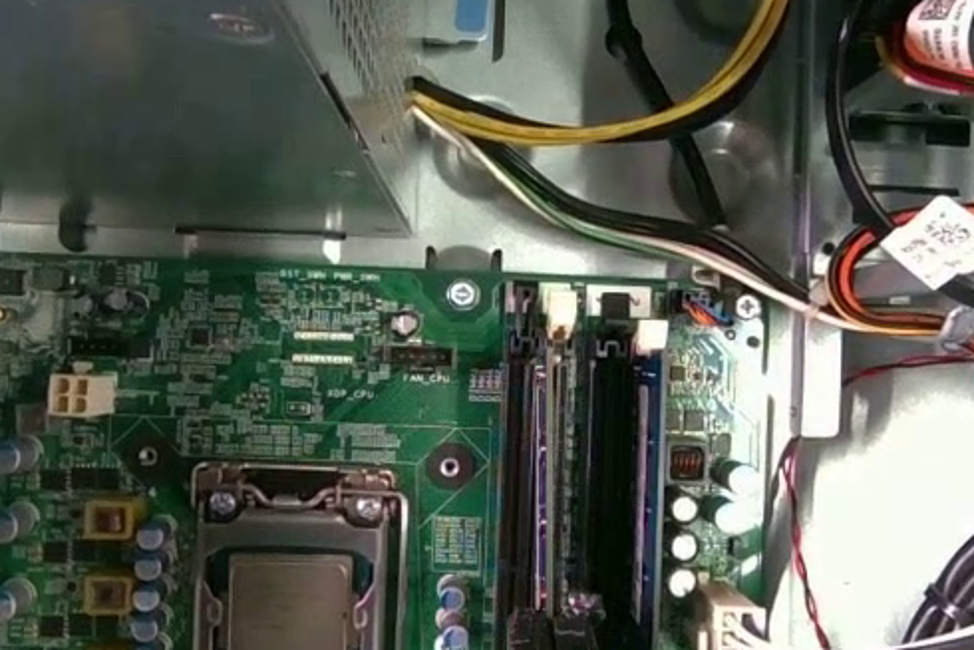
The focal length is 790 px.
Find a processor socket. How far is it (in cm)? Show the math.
Pixel: (291, 613)
Endpoints: (223, 623), (352, 623)
Apparent span = 352 - 223 = 129 px
Physical span ~ 3.1 cm
Distance = focal length * physical span / apparent span = 790 * 3.1 / 129 = 19.0 cm
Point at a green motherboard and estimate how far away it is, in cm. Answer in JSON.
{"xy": [326, 362], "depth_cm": 19.9}
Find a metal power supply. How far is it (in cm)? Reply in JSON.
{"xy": [68, 66], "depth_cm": 8.3}
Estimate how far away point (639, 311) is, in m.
0.202
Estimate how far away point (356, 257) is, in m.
0.205
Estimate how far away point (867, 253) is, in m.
0.179
